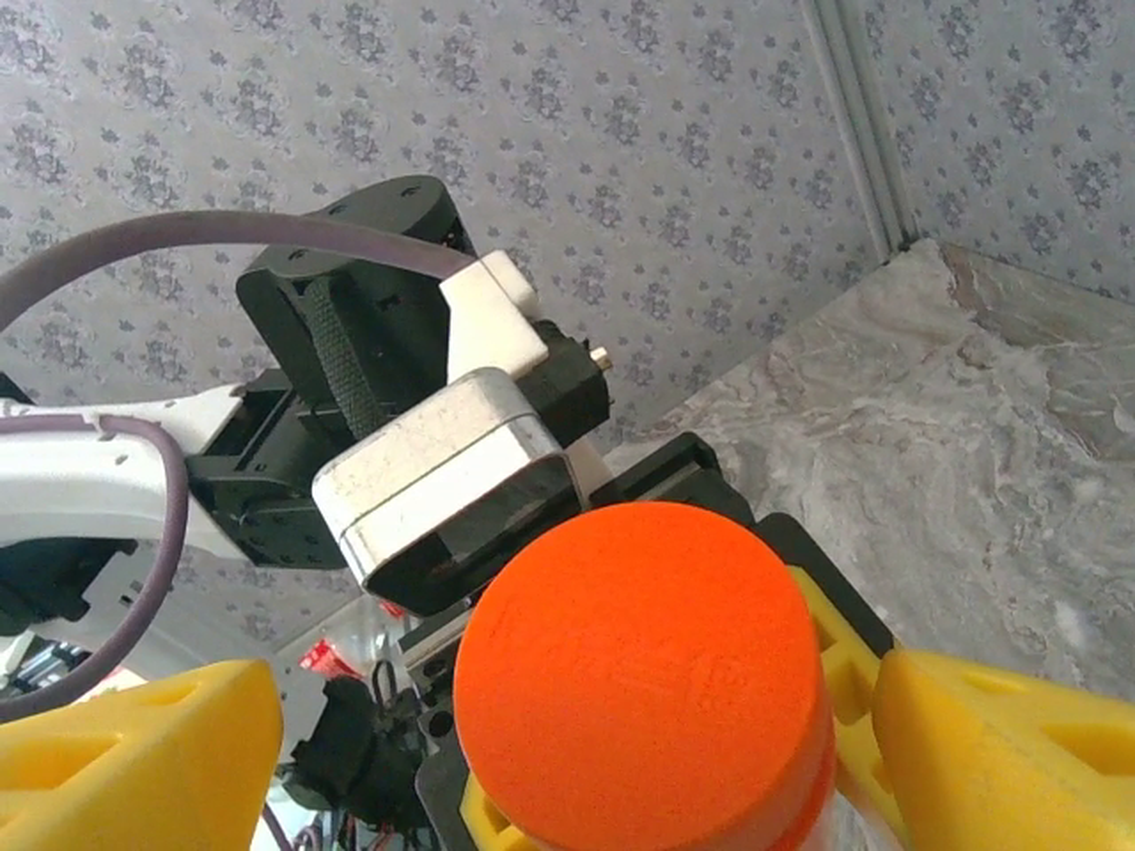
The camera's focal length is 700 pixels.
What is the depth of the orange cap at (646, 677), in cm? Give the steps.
Actual size ~ 4.7 cm
Edge pixels: (456, 677), (821, 677)
Size in pixels = 821 - 456 = 365 px
Distance from the camera = focal length * actual size / size in pixels = 700 * 4.7 / 365 = 9.0 cm
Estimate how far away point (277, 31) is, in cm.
59.6
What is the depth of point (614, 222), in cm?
75.8
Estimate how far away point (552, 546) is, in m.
0.102
